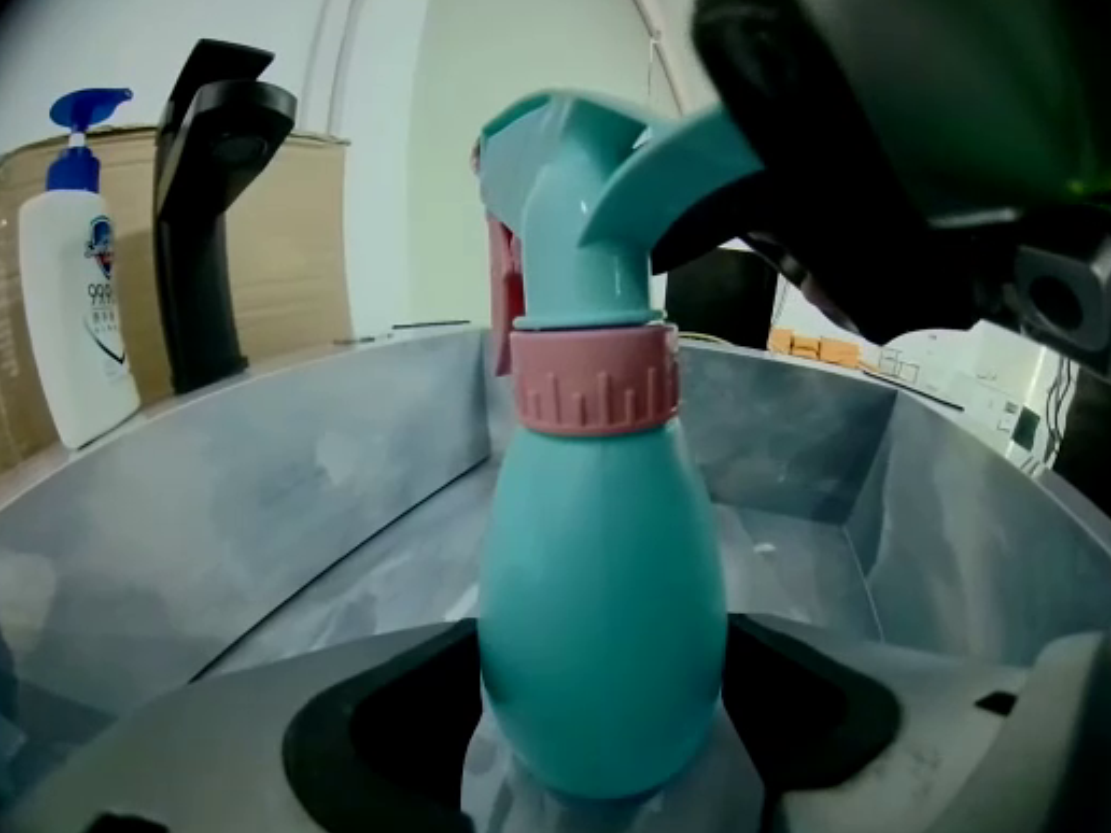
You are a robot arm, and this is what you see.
1. Tell me how long the ribbed pink collar at [593, 382] is, end to end. No need to be exact.
I'd guess 3 centimetres.
2. What's the spatial distance between the ribbed pink collar at [593, 382] and the spray bottle at [603, 620]? No need to be exact.
Estimated: 4 centimetres.
